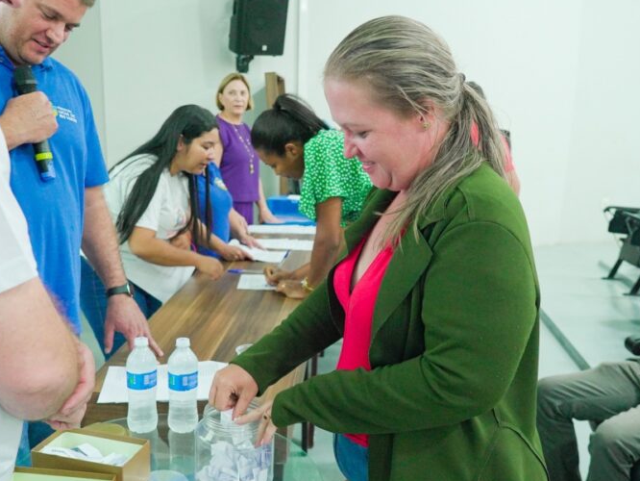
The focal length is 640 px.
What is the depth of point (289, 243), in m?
3.42
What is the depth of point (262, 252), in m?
3.11
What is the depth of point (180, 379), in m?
1.48
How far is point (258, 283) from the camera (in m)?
2.61
